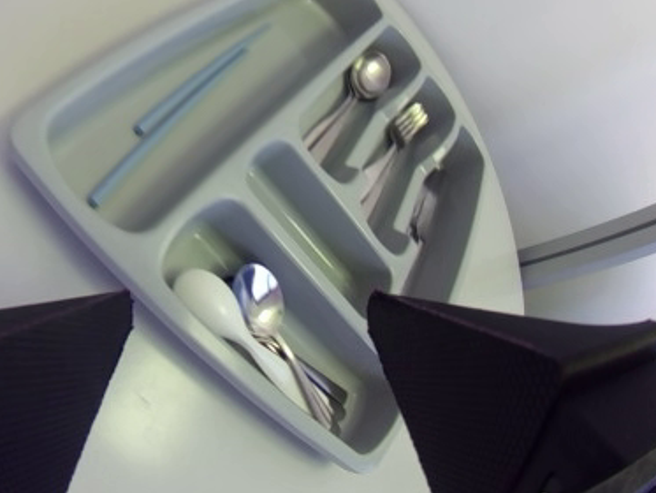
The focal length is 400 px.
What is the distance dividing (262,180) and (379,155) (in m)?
0.154

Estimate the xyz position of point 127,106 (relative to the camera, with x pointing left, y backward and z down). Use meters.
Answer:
(0.114, -0.198, -0.079)

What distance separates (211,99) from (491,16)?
532mm

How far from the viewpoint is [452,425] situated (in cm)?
7.2

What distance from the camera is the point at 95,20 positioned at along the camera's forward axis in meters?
0.194

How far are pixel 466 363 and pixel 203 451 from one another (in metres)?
0.177

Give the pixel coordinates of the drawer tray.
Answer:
[39, 139]

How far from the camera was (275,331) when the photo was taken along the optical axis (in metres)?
0.228

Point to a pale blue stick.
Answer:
(187,92)

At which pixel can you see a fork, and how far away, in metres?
(407,124), 0.402 metres

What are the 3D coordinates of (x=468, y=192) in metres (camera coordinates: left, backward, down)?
(-0.150, -0.402, -0.052)

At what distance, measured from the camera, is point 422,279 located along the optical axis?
34.5 centimetres

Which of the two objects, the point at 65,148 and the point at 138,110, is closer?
the point at 65,148

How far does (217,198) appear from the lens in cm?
18.8

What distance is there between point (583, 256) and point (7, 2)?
2.445ft

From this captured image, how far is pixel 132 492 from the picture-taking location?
15.8 cm

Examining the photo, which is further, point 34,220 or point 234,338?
point 234,338

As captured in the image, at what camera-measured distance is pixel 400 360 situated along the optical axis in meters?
0.093

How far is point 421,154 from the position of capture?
0.380 metres

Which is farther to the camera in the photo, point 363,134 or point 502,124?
point 502,124
